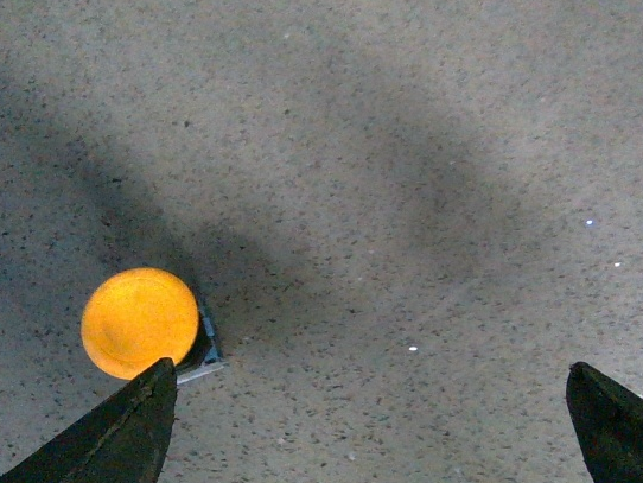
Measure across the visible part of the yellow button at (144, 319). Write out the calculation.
Physical size ≈ 3.9 cm
Edge pixels: (82, 340), (196, 303)
Size in pixels = √((196 - 82)² + (340 - 303)²) = 120 px
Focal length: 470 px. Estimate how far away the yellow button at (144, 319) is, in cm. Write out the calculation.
Depth = focal length · physical size / size in pixels = 470 · 3.9 / 120 = 15.3 cm
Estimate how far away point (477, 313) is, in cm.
25.2
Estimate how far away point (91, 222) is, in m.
0.25
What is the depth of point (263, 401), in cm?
22.9
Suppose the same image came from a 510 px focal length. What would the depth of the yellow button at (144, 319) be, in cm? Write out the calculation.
Depth = focal length · physical size / size in pixels = 510 · 3.9 / 120 = 16.6 cm
